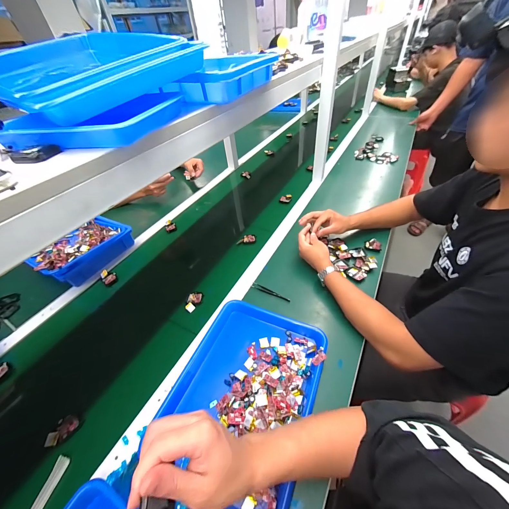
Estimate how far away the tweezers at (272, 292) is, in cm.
61.4
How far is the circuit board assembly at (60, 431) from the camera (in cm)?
44.2
